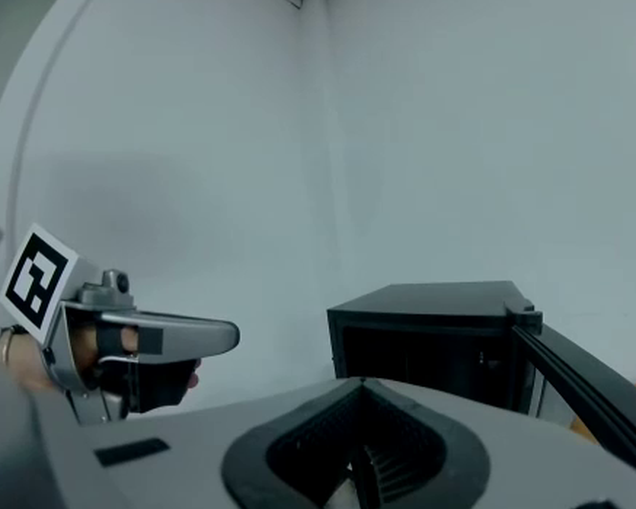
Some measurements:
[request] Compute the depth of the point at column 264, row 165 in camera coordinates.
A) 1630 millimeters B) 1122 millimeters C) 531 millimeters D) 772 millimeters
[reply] D)
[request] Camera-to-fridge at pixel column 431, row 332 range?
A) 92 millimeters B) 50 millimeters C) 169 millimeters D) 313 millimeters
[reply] D)
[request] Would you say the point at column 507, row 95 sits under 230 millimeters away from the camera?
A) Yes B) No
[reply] B)
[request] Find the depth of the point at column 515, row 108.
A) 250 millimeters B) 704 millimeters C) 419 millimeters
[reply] C)
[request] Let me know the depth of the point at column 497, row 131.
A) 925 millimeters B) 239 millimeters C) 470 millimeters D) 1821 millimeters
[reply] C)
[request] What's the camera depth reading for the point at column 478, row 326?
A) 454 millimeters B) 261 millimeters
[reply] B)
